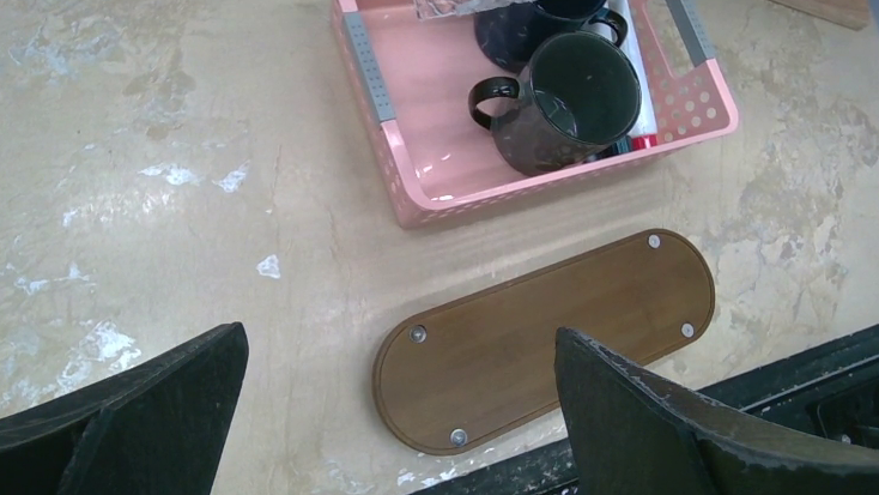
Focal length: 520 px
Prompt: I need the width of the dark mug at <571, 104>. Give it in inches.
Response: 4.6 in

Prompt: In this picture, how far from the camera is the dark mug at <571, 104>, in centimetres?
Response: 38.9 cm

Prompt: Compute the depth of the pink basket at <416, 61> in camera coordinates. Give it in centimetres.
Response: 44.1 cm

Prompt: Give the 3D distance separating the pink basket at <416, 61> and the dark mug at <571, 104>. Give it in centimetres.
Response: 13.9 cm

